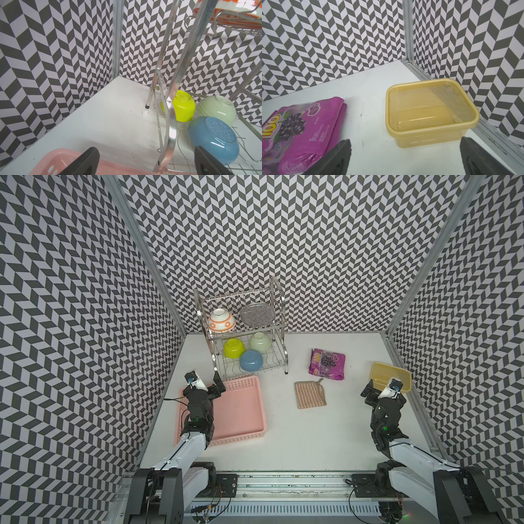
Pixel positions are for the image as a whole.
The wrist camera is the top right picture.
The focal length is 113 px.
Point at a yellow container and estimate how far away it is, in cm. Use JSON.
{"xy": [428, 105], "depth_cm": 30.5}
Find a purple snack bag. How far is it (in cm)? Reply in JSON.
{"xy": [288, 126], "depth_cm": 23.1}
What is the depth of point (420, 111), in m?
0.293
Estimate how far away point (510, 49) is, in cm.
21.9
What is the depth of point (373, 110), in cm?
31.1
